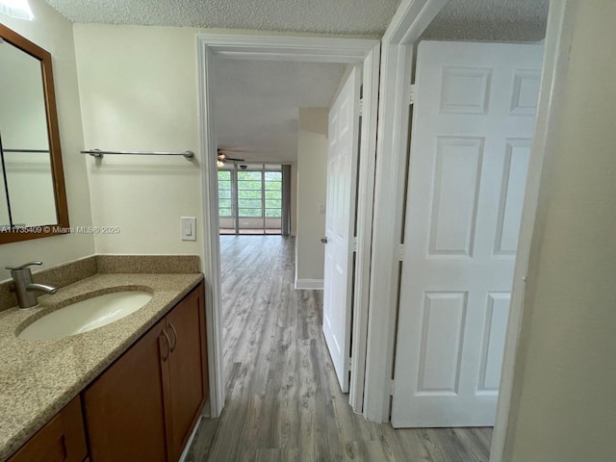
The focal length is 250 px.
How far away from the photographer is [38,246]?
42.2 inches

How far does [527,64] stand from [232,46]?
1399mm

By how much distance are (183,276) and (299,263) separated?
217 centimetres

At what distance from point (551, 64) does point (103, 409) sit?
1305 millimetres

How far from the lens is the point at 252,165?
8.02 meters

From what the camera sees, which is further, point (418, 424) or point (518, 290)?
point (418, 424)

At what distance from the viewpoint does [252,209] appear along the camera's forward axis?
8680 mm

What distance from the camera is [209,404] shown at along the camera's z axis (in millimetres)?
1475

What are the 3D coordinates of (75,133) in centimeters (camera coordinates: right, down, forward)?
(-115, -48, 123)

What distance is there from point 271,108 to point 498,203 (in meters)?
2.45

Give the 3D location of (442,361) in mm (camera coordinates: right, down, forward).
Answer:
(729, 708, 1349)

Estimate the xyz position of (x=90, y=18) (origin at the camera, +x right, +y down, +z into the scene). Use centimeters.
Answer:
(-103, -101, 118)

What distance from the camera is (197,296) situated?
4.25ft

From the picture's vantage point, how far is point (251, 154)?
6344 millimetres

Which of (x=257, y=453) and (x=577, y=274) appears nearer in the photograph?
(x=577, y=274)

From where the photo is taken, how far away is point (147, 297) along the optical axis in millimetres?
1175

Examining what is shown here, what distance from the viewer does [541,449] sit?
49 centimetres

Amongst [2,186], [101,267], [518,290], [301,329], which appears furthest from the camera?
[301,329]

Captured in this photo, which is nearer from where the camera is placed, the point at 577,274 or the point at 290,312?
the point at 577,274

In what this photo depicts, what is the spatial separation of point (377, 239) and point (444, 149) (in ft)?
1.74

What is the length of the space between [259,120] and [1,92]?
2.63 m

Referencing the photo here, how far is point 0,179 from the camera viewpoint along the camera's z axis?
0.95 metres

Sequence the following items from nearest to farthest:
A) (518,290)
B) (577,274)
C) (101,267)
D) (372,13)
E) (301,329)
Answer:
(577,274) → (518,290) → (372,13) → (101,267) → (301,329)
